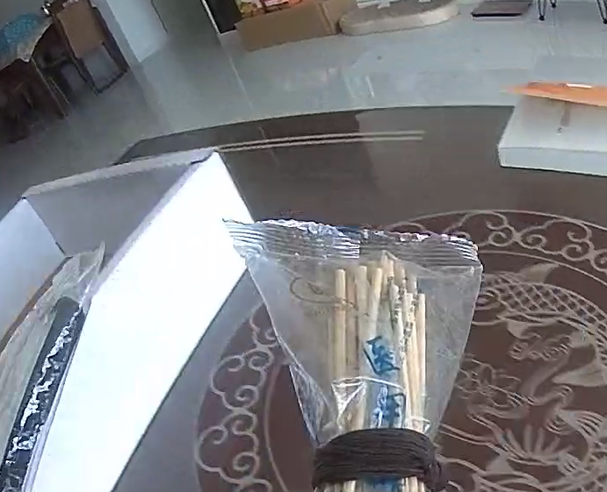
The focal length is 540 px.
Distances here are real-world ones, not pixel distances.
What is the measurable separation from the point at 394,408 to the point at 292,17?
122.05 inches

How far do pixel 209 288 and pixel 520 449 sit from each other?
264mm

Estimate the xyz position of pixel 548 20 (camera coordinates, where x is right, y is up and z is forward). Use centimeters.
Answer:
(106.8, 111.4, 218.6)

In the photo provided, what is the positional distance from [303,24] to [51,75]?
248.6cm

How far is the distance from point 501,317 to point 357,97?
1909mm

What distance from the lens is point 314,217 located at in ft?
1.651

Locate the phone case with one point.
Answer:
(35, 407)

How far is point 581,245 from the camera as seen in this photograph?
0.361 metres

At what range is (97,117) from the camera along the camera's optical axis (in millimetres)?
3630

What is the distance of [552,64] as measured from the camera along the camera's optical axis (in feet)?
6.014

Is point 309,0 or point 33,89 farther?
point 33,89

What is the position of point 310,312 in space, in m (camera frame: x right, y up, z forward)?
(0.002, -0.016, 0.128)

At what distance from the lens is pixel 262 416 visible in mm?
345

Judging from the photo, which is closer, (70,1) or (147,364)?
(147,364)

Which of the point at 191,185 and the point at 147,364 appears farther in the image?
the point at 191,185

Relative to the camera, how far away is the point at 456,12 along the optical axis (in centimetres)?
254.7

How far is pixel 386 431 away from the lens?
10.4 cm

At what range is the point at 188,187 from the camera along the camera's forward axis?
407mm
